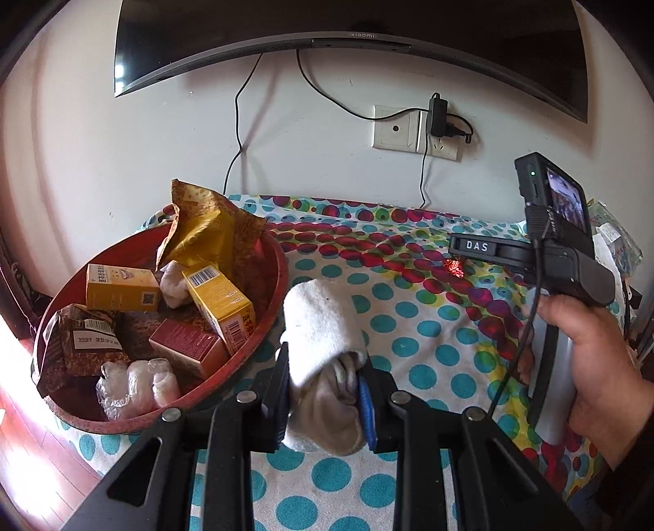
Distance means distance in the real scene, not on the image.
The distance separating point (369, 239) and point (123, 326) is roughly 34.7 cm.
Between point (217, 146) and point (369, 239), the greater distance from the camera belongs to point (217, 146).
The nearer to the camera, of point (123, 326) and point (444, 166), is point (123, 326).
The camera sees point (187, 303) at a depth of 23.9 cm.
